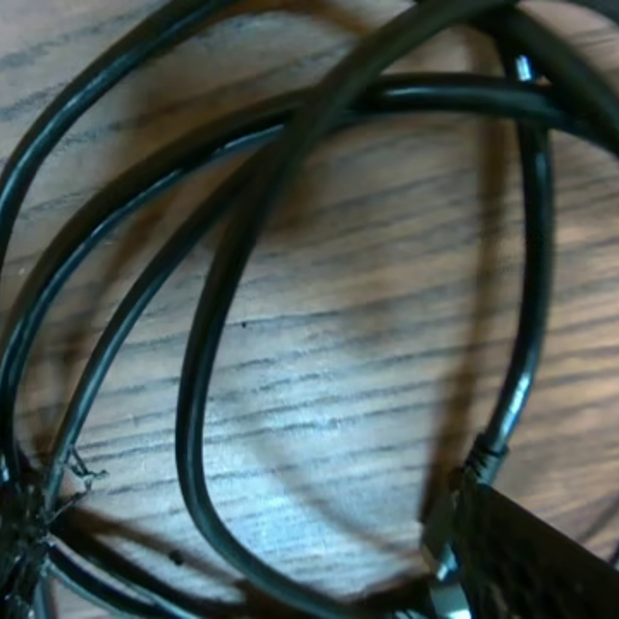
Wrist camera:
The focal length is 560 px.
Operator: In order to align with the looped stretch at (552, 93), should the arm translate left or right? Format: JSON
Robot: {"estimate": "right"}
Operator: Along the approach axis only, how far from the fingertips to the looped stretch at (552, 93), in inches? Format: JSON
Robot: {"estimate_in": 1.0}
